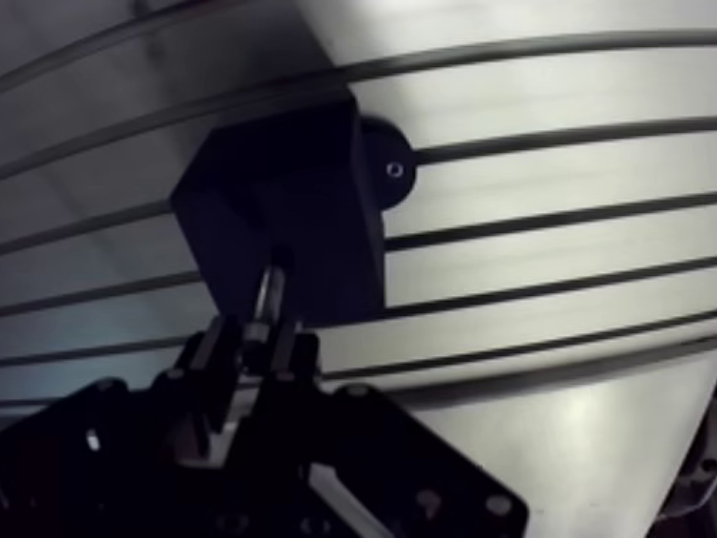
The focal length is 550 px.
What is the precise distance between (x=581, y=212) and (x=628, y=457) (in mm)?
255

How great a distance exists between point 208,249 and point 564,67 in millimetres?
185

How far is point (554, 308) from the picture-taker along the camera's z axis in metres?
0.33

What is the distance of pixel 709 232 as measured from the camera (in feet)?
0.96

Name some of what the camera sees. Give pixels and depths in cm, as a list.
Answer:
- rounded ear (391, 169): 26.3 cm

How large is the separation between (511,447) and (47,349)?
1.196 feet

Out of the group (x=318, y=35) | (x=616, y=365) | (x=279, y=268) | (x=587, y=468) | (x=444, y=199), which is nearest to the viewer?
(x=279, y=268)

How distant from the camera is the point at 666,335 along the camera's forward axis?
0.35 metres

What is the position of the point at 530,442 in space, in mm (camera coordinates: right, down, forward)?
(133, 134, 396)

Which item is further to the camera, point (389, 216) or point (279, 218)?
point (389, 216)

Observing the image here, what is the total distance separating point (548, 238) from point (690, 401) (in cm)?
21.4

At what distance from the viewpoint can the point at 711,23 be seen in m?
0.22

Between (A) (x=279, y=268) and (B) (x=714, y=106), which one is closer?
(A) (x=279, y=268)

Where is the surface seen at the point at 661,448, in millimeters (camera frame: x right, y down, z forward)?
(268, 157, 412)

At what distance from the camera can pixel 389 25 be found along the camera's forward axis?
0.23 metres

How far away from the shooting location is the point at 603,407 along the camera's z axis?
0.37m

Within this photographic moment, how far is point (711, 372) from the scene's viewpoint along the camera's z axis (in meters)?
0.35

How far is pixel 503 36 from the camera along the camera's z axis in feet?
0.76
